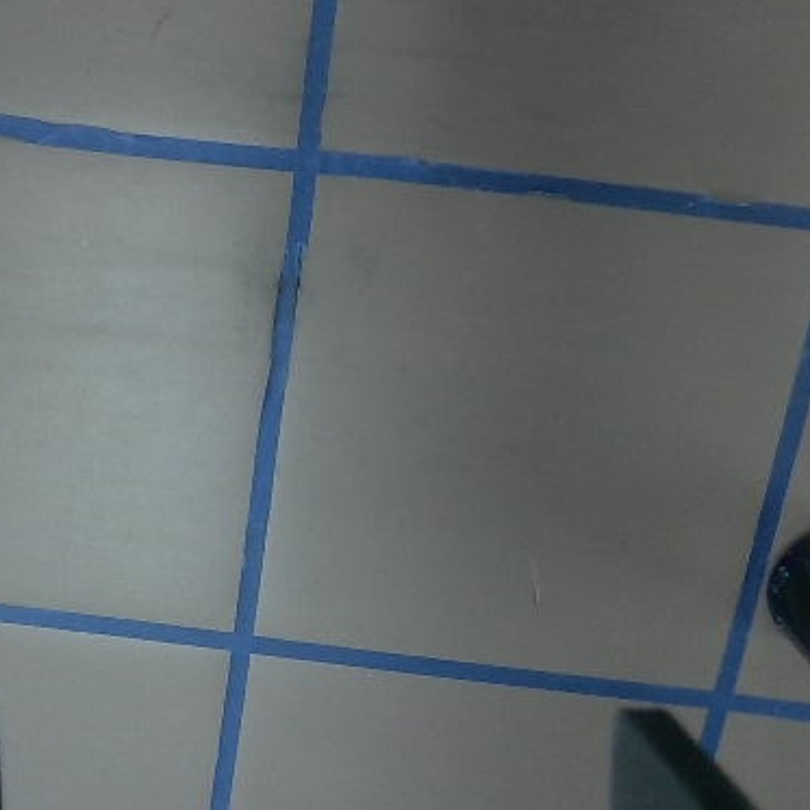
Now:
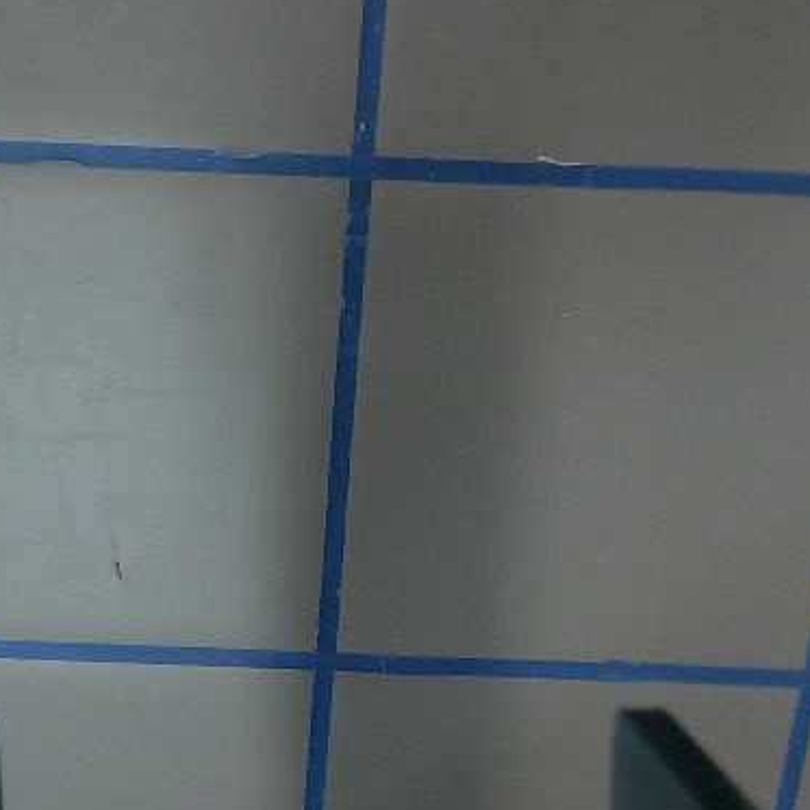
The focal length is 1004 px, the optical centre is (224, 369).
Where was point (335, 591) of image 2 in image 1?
[742, 634]
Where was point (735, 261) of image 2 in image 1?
out of view
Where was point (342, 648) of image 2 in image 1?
[739, 689]
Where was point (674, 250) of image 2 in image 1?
out of view
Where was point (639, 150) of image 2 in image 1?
out of view
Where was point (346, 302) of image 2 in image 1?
[806, 354]
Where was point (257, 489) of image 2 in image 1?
[684, 529]
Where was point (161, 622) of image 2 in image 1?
[565, 650]
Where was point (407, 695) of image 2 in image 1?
[793, 740]
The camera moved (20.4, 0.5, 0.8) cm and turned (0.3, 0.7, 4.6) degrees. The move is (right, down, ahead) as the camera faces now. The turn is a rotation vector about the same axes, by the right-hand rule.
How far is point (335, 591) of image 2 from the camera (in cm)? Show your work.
Match in image 1: (742, 634)
Lens distortion: small
With the camera's turn undone = (742, 634) rotated by (-0.3, -0.7, -4.6) degrees = (747, 596)
Disparity in x = 747 − 335 = 412 px
Pixels from centre = 747 − 224 = 523 px
Depth = (focal length × move right − pixels from centre × move ahead) / disparity = (1004 × 20.4 − 523 × 0.8) / 412 = (20481.6 − 418.4) / 412 = 20063.2 / 412 = 48.7 cm
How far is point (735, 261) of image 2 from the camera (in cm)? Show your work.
Match in image 1: out of view, so can't triangulate
Depth ≈ 44.7 cm
